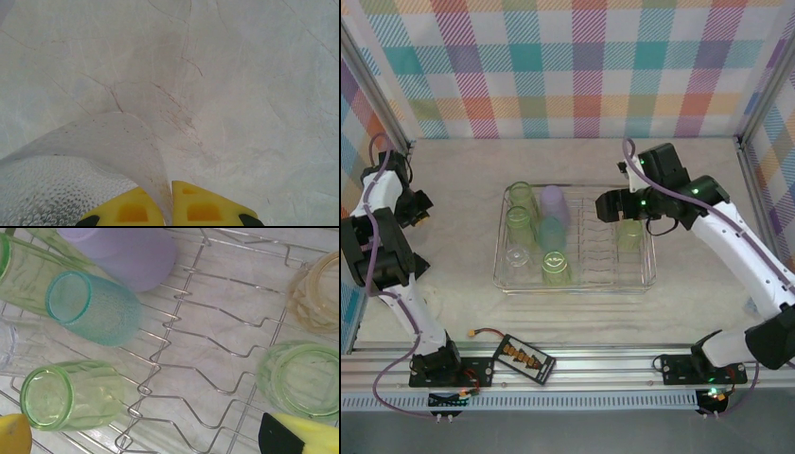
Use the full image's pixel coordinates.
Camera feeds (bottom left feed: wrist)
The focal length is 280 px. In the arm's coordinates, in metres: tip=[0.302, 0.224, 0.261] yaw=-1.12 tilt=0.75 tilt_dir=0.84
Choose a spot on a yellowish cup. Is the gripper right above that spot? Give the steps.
Yellowish cup: pixel (337, 290)
Going straight down, the gripper lands at: (218, 396)
Gap right in the image ≈ 0.106 m
Gap up in the image ≈ 0.084 m
Image right, in the arm's axes = (cos(yaw), sin(yaw)) = (cos(-1.12), sin(-1.12)) = (0.436, -0.900)
Image up, in the arm's axes = (-sin(yaw), cos(yaw)) = (0.900, 0.436)
Move = gap right × image right + gap up × image up = 0.106 × (0.436, -0.900) + 0.084 × (0.900, 0.436) = (0.122, -0.059) m
New position = tip + move = (0.302, 0.224) + (0.122, -0.059) = (0.424, 0.165) m
Distance to move = √(0.122² + (-0.059)²) = 0.136 m
Lined up (within 0.02 m)? 0.136 ≥ 0.02, so no
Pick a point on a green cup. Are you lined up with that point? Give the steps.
Green cup: pixel (309, 380)
Going straight down, the gripper lands at: (218, 396)
Gap right in the image ≈ 0.078 m
Gap up in the image ≈ 0.016 m
Image right, in the arm's axes = (cos(yaw), sin(yaw)) = (cos(-1.12), sin(-1.12)) = (0.436, -0.900)
Image up, in the arm's axes = (-sin(yaw), cos(yaw)) = (0.900, 0.436)
Move = gap right × image right + gap up × image up = 0.078 × (0.436, -0.900) + 0.016 × (0.900, 0.436) = (0.048, -0.063) m
New position = tip + move = (0.302, 0.224) + (0.048, -0.063) = (0.350, 0.161) m
Distance to move = √(0.048² + (-0.063)²) = 0.079 m
Lined up (within 0.02 m)? 0.079 ≥ 0.02, so no
